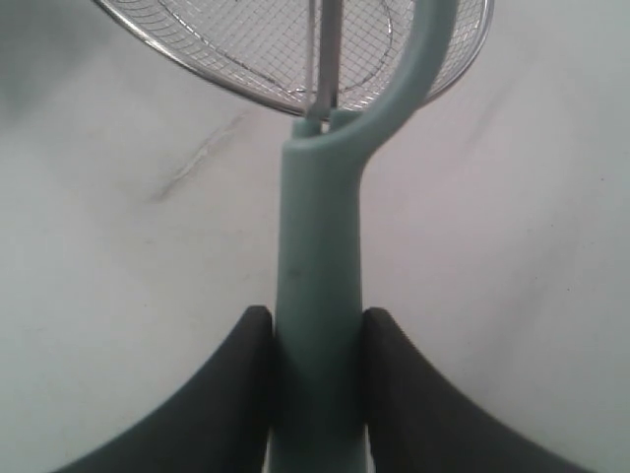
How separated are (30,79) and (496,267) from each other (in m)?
0.327

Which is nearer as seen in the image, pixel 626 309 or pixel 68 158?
pixel 68 158

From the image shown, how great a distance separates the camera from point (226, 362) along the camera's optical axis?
9.0 cm

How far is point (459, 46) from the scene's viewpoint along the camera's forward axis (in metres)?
0.291

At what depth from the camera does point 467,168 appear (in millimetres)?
338

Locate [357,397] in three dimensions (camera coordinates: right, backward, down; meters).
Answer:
(0.009, -0.105, 0.039)

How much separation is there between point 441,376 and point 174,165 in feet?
0.853

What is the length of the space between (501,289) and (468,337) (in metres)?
0.040

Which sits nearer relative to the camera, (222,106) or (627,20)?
(222,106)

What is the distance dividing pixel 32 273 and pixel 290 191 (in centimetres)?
24.3

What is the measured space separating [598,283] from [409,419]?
0.314 m

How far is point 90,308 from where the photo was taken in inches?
11.30

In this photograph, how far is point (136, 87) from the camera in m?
0.321

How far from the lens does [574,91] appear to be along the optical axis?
0.363 meters

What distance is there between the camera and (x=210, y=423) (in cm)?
7.1

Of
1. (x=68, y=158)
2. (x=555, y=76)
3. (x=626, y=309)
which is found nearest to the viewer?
(x=68, y=158)

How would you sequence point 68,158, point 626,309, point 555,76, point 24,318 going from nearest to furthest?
point 24,318, point 68,158, point 626,309, point 555,76

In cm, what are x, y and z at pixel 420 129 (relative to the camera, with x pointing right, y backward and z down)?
(7.5, -34.1, -6.0)

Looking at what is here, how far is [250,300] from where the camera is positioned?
0.983 feet

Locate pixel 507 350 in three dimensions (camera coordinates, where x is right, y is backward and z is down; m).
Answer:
(0.124, -0.312, 0.086)

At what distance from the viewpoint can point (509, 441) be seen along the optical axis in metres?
0.066

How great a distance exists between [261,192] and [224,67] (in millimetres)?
88

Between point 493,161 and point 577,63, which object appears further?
point 577,63
